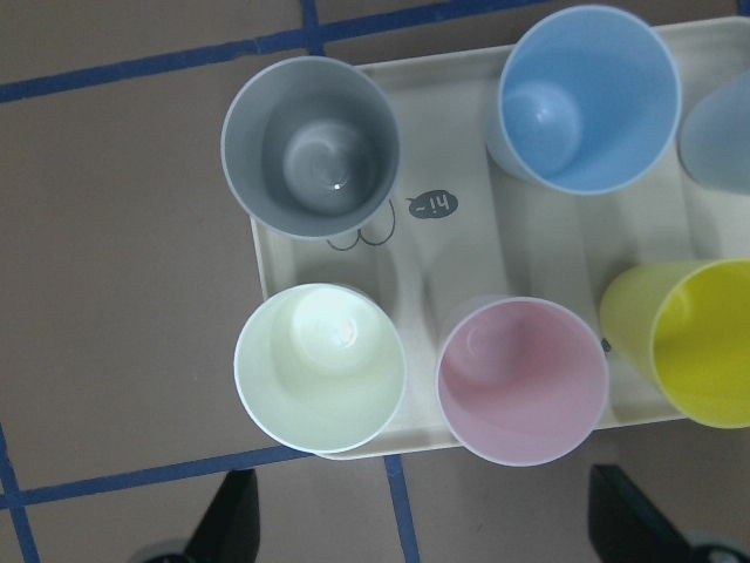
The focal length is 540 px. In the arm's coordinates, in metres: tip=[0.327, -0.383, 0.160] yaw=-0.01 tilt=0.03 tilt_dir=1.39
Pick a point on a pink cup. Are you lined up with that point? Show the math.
Pink cup: at (522, 381)
Going straight down, the gripper lands at: (407, 400)
Error right in the image ≈ 0.062 m
Error up in the image ≈ -0.005 m (measured in the arm's xy plane; from this camera angle, the point appears above the landing spot)
Image right, in the arm's axes = (cos(yaw), sin(yaw)) = (cos(-0.01), sin(-0.01)) = (1.000, -0.010)
Image up, in the arm's axes = (-sin(yaw), cos(yaw)) = (0.010, 1.000)
Move = error right * image right + error up * image up = 0.062 * (1.000, -0.010) + (-0.005) * (0.010, 1.000) = (0.062, -0.006) m
Goal = tip + move = (0.327, -0.383) + (0.062, -0.006) = (0.389, -0.389) m
Distance to move = sqrt(0.062^2 + (-0.006)^2) = 0.062 m
Lined up (within 0.02 m)? 0.062 >= 0.02, so no
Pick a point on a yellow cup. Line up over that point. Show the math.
Yellow cup: at (693, 339)
Going straight down, the gripper lands at: (407, 400)
Error right in the image ≈ 0.153 m
Error up in the image ≈ 0.014 m
Image right, in the arm's axes = (cos(yaw), sin(yaw)) = (cos(-0.01), sin(-0.01)) = (1.000, -0.010)
Image up, in the arm's axes = (-sin(yaw), cos(yaw)) = (0.010, 1.000)
Move = error right * image right + error up * image up = 0.153 * (1.000, -0.010) + 0.014 * (0.010, 1.000) = (0.153, 0.012) m
Goal = tip + move = (0.327, -0.383) + (0.153, 0.012) = (0.480, -0.371) m
Distance to move = sqrt(0.153^2 + 0.012^2) = 0.153 m
Already lined up (within 0.02 m)? 0.153 >= 0.02, so no
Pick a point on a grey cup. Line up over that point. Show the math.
Grey cup: at (309, 147)
Going straight down, the gripper lands at: (407, 400)
Error right in the image ≈ -0.047 m
Error up in the image ≈ 0.123 m
Image right, in the arm's axes = (cos(yaw), sin(yaw)) = (cos(-0.01), sin(-0.01)) = (1.000, -0.010)
Image up, in the arm's axes = (-sin(yaw), cos(yaw)) = (0.010, 1.000)
Move = error right * image right + error up * image up = -0.047 * (1.000, -0.010) + 0.123 * (0.010, 1.000) = (-0.046, 0.123) m
Goal = tip + move = (0.327, -0.383) + (-0.046, 0.123) = (0.281, -0.260) m
Distance to move = sqrt((-0.046)^2 + 0.123^2) = 0.131 m
Already lined up (within 0.02 m)? 0.131 >= 0.02, so no
